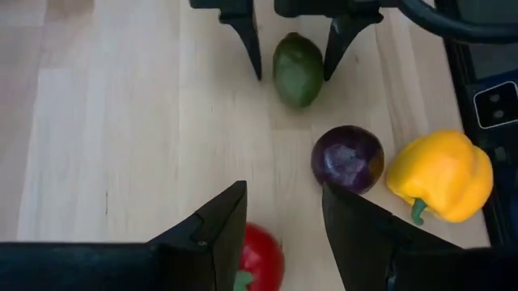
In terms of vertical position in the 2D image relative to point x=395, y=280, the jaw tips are further up.
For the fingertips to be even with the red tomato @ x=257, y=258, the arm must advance 5.3 centimetres.
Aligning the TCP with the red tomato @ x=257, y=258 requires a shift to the left.
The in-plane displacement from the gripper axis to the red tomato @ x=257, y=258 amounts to 1.3 centimetres left and 8.3 centimetres down.
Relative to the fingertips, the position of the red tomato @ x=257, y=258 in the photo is lower.
